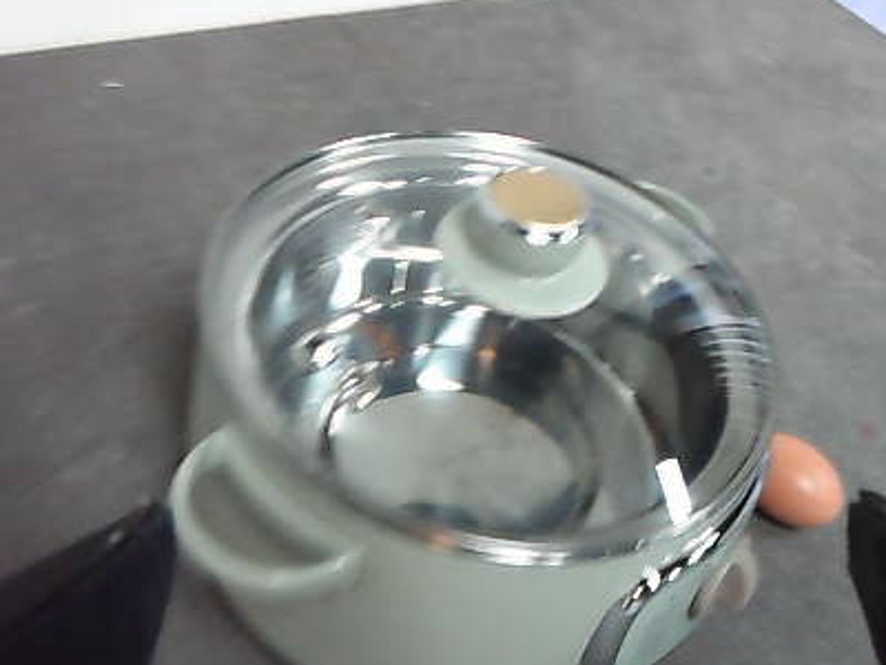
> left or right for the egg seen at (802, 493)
Right
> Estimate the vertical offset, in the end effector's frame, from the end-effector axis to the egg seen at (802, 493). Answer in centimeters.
Down: 19.4 centimeters
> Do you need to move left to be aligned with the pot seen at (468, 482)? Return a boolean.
True
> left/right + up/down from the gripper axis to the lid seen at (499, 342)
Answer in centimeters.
Left: 0.7 centimeters, down: 12.0 centimeters
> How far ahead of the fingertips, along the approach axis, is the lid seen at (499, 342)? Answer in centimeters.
37.5 centimeters
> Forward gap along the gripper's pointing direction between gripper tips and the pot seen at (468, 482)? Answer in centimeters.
31.6 centimeters
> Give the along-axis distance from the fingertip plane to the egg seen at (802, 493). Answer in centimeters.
34.8 centimeters
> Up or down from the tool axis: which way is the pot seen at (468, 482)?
Down
